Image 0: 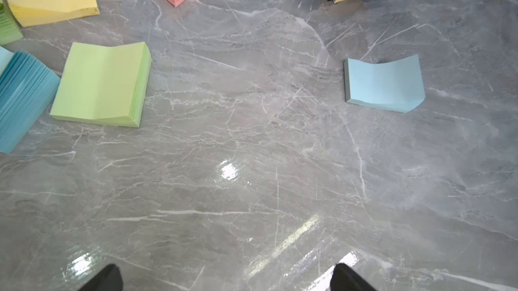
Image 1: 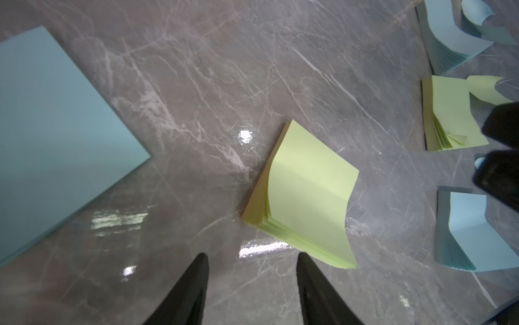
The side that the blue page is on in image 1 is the left.
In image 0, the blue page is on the right.
